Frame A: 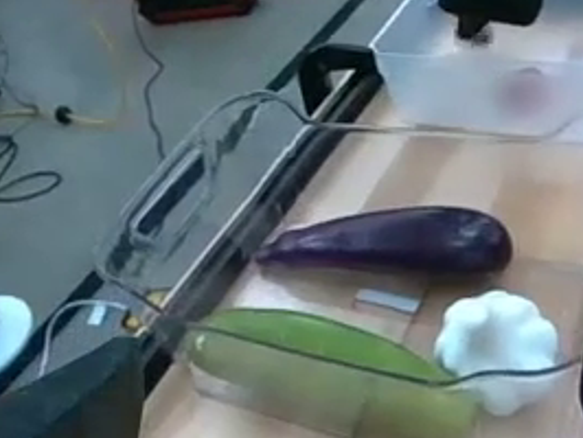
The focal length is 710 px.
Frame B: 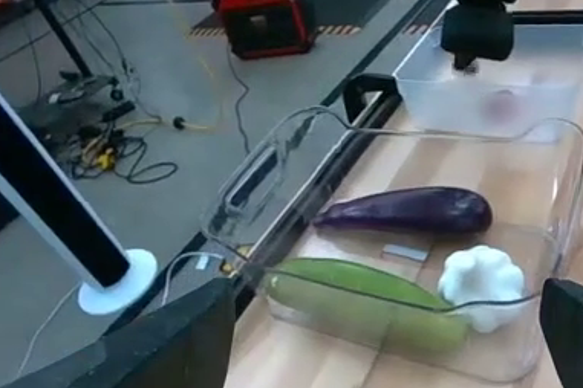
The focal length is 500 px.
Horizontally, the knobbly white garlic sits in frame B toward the right.
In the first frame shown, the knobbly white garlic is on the right.
